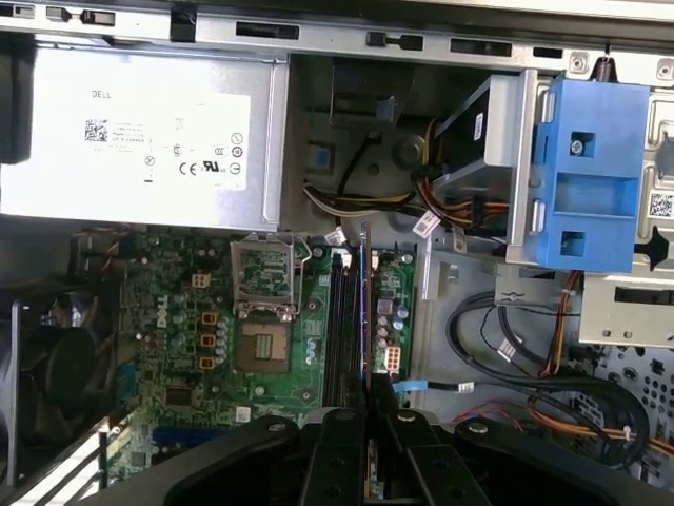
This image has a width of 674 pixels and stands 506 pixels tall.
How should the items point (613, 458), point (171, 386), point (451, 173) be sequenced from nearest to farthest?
point (451, 173) < point (613, 458) < point (171, 386)

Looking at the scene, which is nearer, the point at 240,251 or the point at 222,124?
the point at 222,124

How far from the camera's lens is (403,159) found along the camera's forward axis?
1.115 feet

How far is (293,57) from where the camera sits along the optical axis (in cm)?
19.0

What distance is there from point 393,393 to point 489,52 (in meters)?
0.148

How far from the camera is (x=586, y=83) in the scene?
177 mm

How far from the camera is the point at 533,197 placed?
18.9cm

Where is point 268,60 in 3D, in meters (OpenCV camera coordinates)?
(-0.031, -0.089, 0.187)

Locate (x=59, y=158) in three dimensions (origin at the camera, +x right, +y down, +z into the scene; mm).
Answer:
(-128, -45, 189)

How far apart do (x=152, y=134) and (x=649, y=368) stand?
333 millimetres

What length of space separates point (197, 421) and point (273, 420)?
267mm

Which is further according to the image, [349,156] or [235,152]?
[349,156]

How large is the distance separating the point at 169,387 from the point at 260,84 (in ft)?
0.855

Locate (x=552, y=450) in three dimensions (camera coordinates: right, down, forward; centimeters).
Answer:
(5.0, 4.5, 9.6)

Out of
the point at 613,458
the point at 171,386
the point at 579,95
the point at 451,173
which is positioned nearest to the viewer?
the point at 579,95

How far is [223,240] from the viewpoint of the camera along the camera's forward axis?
333 millimetres

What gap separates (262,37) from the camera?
0.177 m

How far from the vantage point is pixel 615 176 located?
180mm

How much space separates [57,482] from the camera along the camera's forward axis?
0.937 ft

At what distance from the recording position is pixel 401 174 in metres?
0.340

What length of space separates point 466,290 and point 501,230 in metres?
0.059

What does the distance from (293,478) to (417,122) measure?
0.295m

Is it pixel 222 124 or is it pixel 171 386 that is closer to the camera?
pixel 222 124
